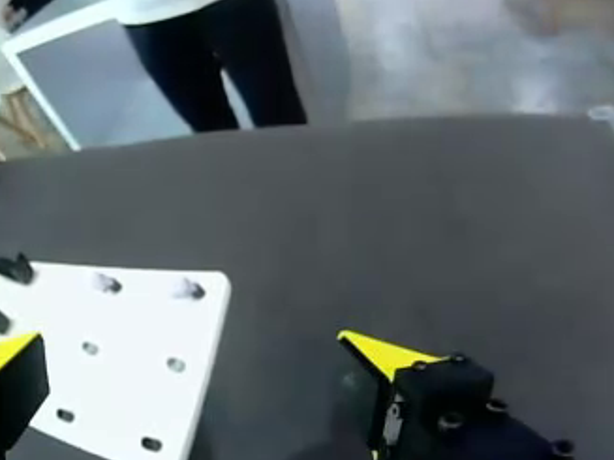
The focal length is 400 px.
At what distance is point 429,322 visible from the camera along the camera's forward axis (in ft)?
0.841

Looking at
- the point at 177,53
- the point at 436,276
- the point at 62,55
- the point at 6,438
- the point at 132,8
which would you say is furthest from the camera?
the point at 62,55

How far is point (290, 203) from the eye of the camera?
0.341 metres

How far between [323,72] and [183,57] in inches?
26.30

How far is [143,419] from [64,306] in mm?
143

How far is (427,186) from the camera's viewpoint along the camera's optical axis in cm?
32.1

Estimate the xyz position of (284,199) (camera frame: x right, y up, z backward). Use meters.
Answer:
(-0.019, 0.026, -0.346)

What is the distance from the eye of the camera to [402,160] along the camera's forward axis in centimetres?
34.4

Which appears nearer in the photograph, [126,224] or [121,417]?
[121,417]

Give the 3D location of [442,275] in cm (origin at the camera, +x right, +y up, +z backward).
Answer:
(9.8, -3.3, -27.4)

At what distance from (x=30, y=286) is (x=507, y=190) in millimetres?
452

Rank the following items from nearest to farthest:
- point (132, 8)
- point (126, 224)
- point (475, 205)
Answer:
1. point (475, 205)
2. point (126, 224)
3. point (132, 8)

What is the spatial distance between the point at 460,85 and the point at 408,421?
1.669m

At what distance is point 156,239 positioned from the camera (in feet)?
1.132

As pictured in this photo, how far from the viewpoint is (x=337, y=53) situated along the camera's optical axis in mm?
1588

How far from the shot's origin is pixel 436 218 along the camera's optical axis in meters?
0.302

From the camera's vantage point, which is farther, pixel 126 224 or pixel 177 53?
pixel 177 53

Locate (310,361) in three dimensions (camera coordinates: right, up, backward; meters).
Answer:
(0.005, -0.087, -0.257)

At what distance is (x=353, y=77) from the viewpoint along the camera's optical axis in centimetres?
164.6

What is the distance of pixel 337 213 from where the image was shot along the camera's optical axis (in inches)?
12.84

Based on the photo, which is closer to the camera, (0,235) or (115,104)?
(0,235)

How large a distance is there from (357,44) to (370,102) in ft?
1.612

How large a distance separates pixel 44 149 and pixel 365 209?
7.511 ft
